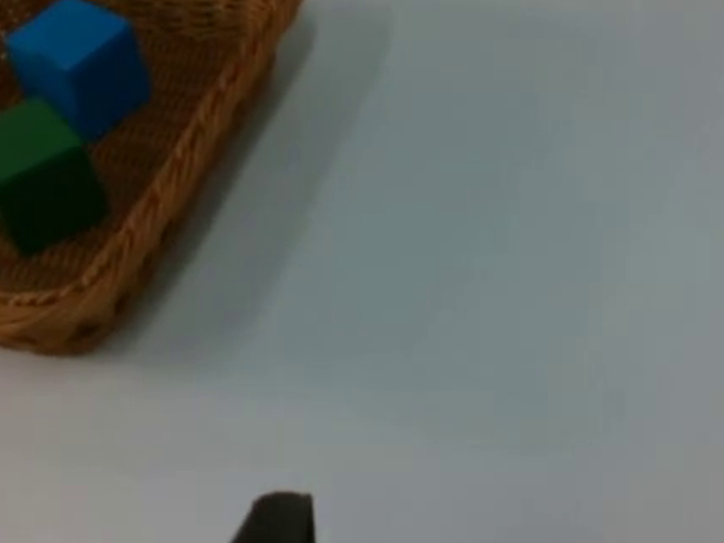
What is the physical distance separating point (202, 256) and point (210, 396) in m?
0.088

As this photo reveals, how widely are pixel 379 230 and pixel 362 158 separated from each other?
0.187ft

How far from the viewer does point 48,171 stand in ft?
1.625

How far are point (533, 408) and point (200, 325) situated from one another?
165 mm

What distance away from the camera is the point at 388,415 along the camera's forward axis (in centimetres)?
46.1

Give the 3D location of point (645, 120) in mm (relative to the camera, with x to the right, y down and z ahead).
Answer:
(159, -84, 582)

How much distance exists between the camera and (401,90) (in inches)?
24.05

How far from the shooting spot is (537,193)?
21.59 inches

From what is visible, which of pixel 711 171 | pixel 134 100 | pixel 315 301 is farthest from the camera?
pixel 134 100

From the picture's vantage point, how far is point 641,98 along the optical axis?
0.594 meters

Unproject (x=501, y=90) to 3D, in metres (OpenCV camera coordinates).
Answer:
(0.082, -0.106, 0.606)

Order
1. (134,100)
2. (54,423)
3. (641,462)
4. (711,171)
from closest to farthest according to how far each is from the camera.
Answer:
(641,462) → (54,423) → (711,171) → (134,100)

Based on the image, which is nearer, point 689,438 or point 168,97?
point 689,438

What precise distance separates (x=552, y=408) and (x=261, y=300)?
0.496 feet

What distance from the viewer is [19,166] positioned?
1.607ft

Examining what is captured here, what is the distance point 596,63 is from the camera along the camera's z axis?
616mm

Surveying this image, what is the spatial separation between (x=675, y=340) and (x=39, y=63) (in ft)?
1.165

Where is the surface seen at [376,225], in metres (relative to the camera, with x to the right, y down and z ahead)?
(0.008, -0.024, 0.539)

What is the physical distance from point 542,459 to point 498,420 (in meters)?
0.026

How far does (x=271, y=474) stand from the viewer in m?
0.445

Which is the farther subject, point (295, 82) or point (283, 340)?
point (295, 82)

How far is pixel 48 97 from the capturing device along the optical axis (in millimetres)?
567

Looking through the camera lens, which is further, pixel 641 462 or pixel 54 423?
pixel 54 423
